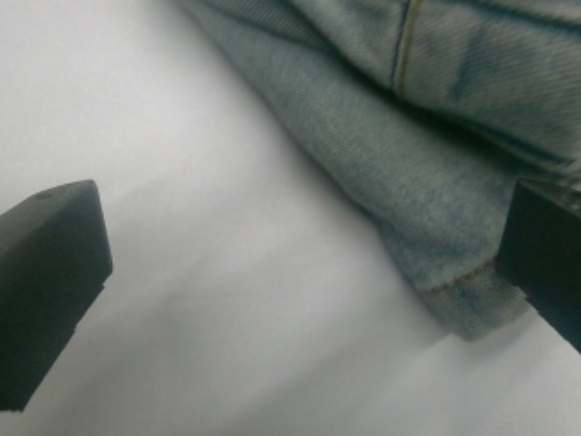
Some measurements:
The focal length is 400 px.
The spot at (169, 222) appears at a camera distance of 0.12 m.
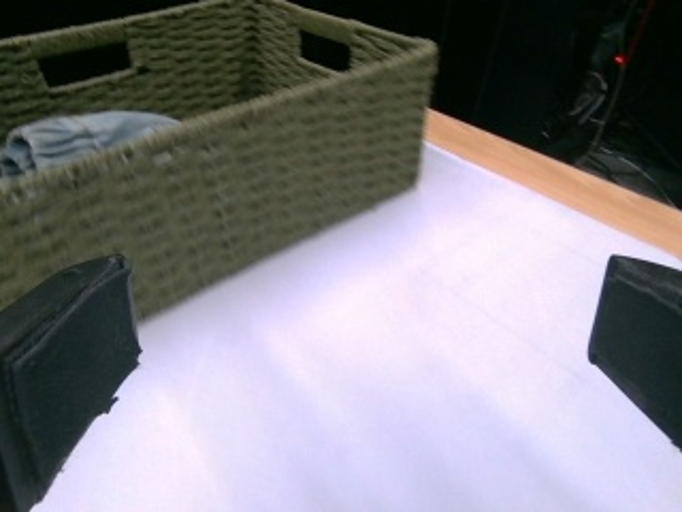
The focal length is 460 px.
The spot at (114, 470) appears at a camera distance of 0.23 m.
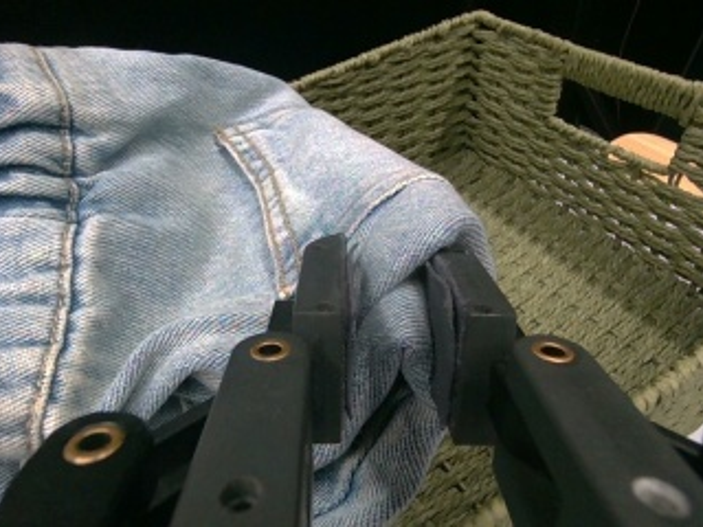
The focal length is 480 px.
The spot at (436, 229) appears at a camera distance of 0.10 m.
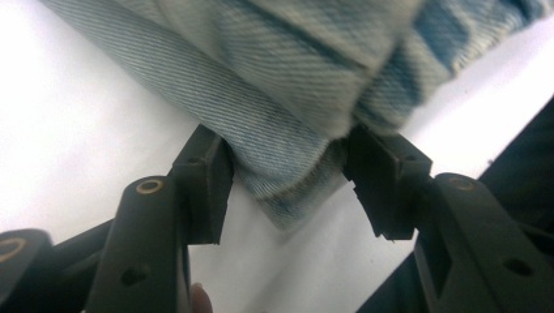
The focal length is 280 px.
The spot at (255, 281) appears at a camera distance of 0.11 m.
